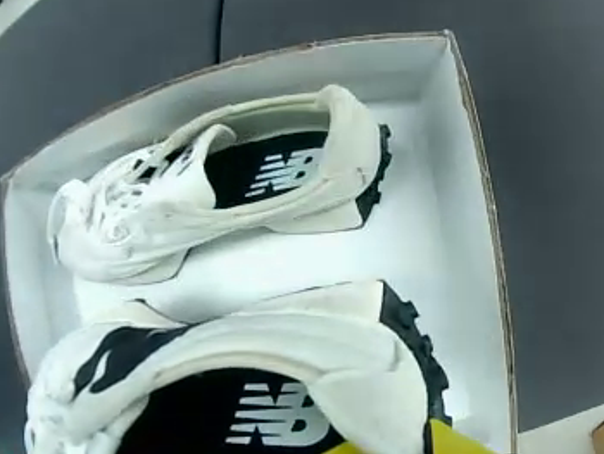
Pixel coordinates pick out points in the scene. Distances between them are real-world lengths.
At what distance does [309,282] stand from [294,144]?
0.109 m

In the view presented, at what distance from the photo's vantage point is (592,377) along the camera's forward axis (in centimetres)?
24.8

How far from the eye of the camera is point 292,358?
0.104 meters

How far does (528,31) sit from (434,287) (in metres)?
0.287

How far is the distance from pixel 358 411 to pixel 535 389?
0.276 metres

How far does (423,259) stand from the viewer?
278 mm

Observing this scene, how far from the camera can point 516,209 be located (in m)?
0.275

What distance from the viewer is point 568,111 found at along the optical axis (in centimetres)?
27.4

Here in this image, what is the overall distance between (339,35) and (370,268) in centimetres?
21.9

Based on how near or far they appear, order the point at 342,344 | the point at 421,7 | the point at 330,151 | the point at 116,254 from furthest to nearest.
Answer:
the point at 421,7 > the point at 116,254 > the point at 330,151 > the point at 342,344

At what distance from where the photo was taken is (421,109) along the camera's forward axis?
286mm

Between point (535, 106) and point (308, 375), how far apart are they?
32.2 centimetres

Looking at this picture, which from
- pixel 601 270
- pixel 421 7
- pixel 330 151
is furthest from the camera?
pixel 421 7

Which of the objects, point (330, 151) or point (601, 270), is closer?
point (330, 151)

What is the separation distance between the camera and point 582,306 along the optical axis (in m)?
0.257

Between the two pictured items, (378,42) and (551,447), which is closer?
(378,42)

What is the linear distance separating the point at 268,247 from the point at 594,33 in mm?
425

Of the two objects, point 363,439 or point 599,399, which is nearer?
point 363,439

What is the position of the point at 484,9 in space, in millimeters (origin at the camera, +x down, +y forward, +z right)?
(-237, 295, 163)

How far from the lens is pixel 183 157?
21.4cm

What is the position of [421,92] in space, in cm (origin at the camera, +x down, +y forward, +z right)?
(-11.2, 27.1, 8.9)

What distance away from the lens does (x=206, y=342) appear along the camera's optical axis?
115 mm

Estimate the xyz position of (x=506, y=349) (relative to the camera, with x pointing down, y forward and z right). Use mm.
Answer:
(67, 172, 113)
